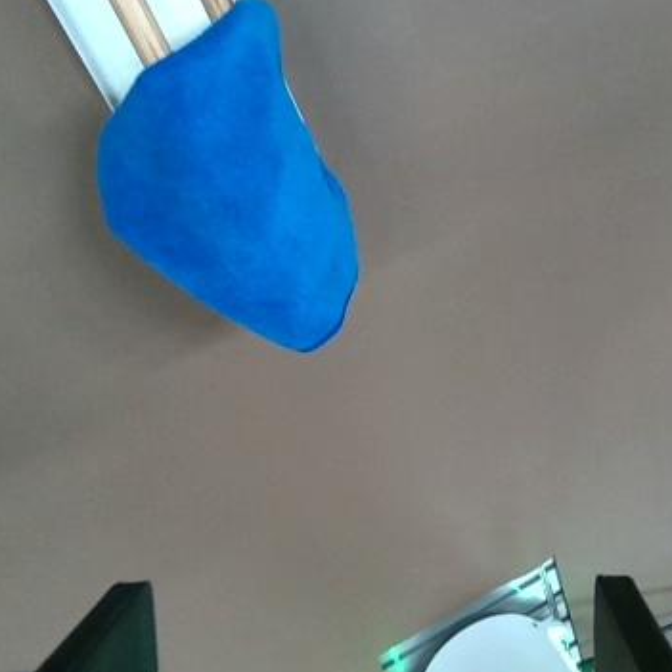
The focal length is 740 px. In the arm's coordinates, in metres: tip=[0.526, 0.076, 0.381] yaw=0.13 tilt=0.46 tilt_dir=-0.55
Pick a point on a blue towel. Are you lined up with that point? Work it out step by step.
Blue towel: at (217, 186)
Spot straight below the gripper: (228, 271)
Offset right in the image ≈ -0.001 m
Offset up in the image ≈ 0.044 m
Image right, in the arm's axes = (cos(yaw), sin(yaw)) = (cos(0.13), sin(0.13)) = (0.992, 0.130)
Image up, in the arm's axes = (-sin(yaw), cos(yaw)) = (-0.130, 0.992)
Move = offset right × image right + offset up × image up = -0.001 × (0.992, 0.130) + 0.044 × (-0.130, 0.992) = (-0.007, 0.044) m
Target = tip + move = (0.526, 0.076) + (-0.007, 0.044) = (0.519, 0.120) m
Length of the move = √((-0.007)² + 0.044²) = 0.045 m
Lined up (within 0.02 m)? 0.045 ≥ 0.02, so no
